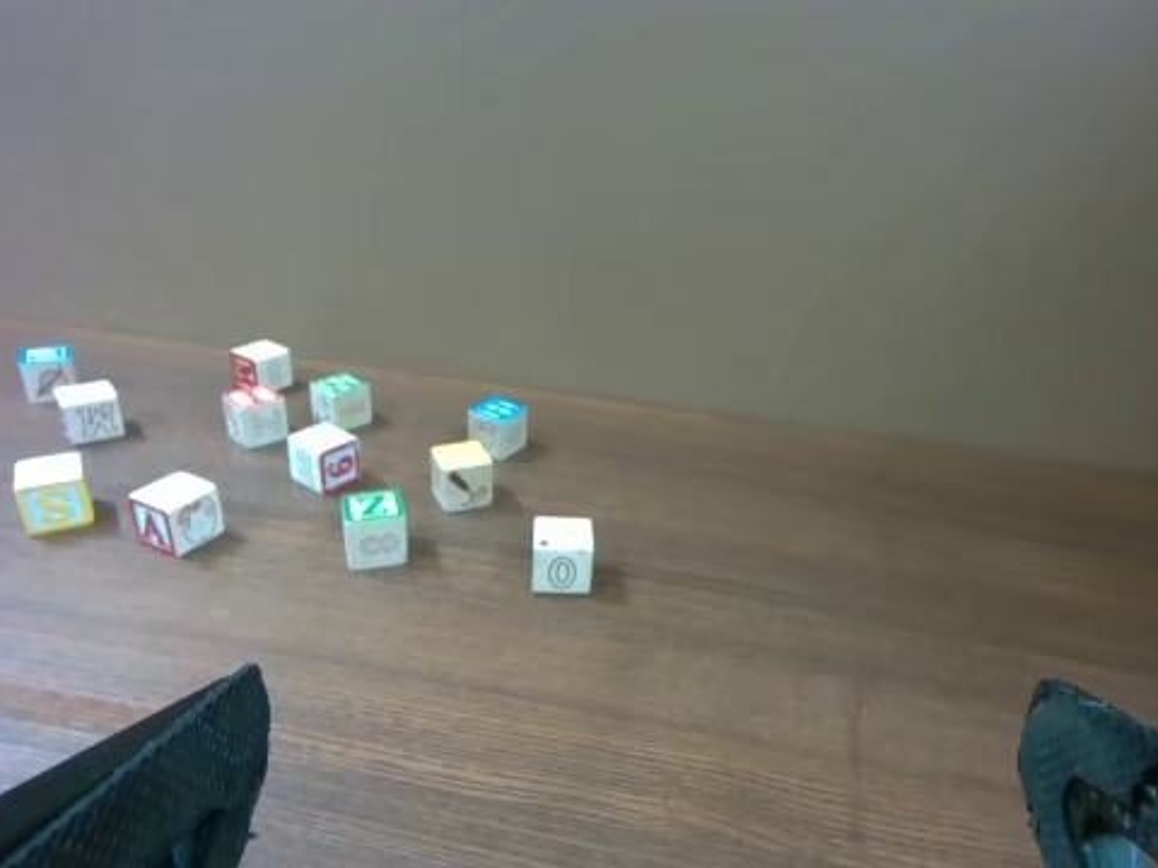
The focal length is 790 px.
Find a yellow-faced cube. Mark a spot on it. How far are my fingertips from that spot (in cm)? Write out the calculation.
Where the fingertips would meet: pixel (644, 718), depth ≈ 9.5 cm
Yellow-faced cube: pixel (51, 478), depth ≈ 40.5 cm
Forward = object depth − fingertip depth = 40.5 − 9.5 = 31.0 cm
Right of the fingertips ≈ -31.1 cm
Down from the fingertips ≈ -1.0 cm
Total distance = √(forward² + right² + down²) = √(31.0² + (-31.1)² + (-1.0)²) = 43.9 cm
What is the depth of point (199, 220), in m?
0.62
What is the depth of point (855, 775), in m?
0.32
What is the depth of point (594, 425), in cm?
59.2
